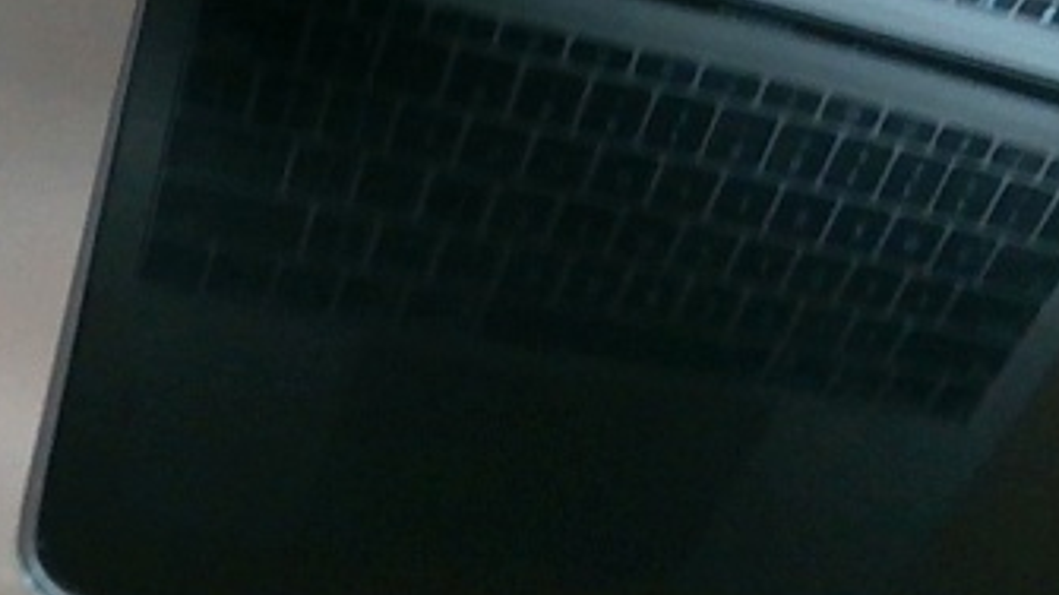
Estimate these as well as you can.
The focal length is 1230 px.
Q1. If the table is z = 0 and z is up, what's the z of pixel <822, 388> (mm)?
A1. 150mm

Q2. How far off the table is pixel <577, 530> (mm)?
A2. 186mm

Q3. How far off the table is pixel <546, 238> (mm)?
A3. 123mm

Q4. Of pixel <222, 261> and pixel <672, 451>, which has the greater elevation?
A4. pixel <672, 451>

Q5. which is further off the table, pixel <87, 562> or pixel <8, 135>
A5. pixel <87, 562>

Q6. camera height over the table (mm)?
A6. 279mm

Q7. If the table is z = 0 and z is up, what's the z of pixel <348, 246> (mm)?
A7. 135mm

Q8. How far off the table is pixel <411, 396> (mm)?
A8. 166mm

